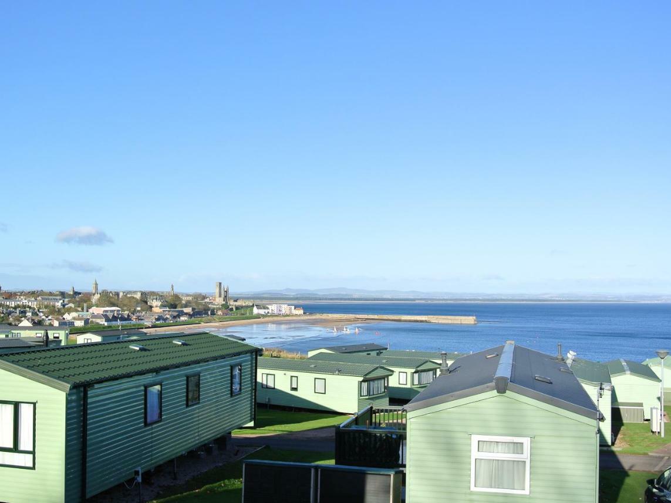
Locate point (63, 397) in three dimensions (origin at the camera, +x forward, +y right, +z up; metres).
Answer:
(12.59, -5.68, -3.04)

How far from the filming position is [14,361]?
13.2m

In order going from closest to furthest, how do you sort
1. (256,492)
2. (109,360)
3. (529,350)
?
(256,492), (109,360), (529,350)

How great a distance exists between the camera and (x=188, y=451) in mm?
18262

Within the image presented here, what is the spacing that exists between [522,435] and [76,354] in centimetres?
1070

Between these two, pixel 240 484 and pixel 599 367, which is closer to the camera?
pixel 240 484

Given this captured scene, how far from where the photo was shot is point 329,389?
31235 millimetres

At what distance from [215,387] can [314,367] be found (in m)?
12.9

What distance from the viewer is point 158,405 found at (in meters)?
16.1

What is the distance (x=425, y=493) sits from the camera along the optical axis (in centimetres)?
1138

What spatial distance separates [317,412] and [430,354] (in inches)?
418

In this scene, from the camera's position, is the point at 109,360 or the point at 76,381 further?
the point at 109,360

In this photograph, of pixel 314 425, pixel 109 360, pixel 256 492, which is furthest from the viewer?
pixel 314 425

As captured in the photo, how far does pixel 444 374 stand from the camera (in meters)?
15.8

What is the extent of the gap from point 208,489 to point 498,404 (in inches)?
321

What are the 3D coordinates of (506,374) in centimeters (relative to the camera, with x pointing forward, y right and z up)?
(1198, 333, -239)

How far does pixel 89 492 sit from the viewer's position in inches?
521

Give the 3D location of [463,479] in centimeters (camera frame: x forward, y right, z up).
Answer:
(1120, 233, -417)

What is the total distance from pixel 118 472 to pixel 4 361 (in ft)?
12.3

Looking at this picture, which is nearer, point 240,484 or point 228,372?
point 240,484

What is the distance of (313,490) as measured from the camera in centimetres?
1223

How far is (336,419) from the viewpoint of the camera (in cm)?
2895

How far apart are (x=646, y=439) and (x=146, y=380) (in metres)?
19.8
